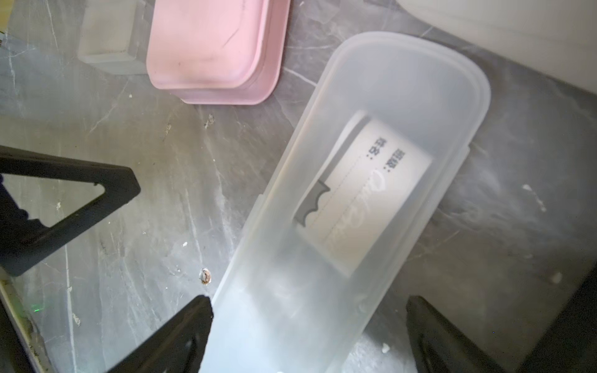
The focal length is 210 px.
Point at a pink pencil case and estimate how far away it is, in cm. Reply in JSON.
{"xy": [216, 42], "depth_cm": 12.8}
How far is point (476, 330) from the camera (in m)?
0.10
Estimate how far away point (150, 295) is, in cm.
17.3
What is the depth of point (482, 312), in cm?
9.7
